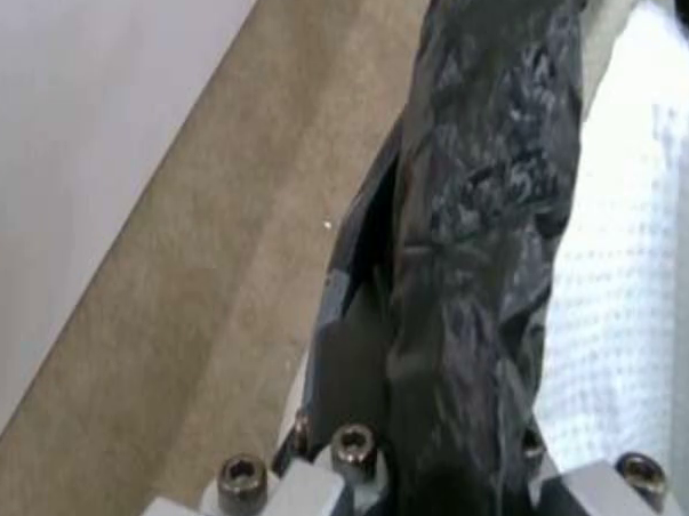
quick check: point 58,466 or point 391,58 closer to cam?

point 58,466

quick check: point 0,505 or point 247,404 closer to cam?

point 0,505

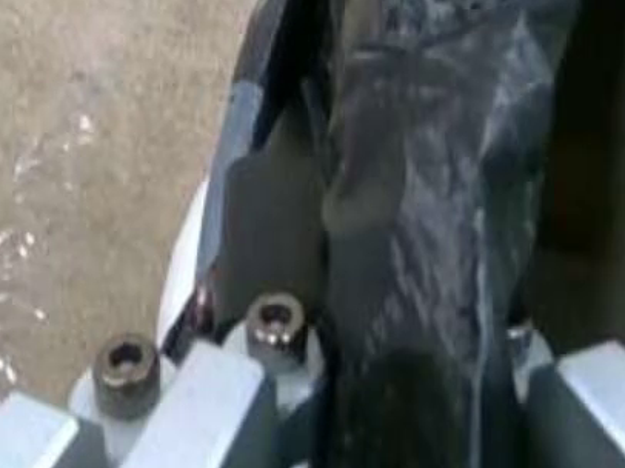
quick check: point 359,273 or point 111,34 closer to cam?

point 359,273

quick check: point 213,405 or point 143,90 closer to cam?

point 213,405

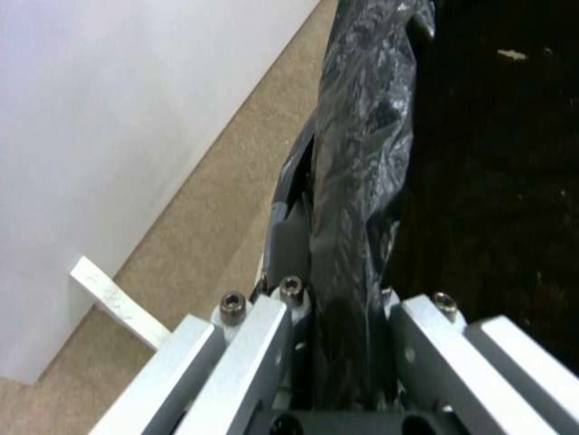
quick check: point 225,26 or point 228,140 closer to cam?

point 225,26

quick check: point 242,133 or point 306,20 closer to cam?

point 242,133

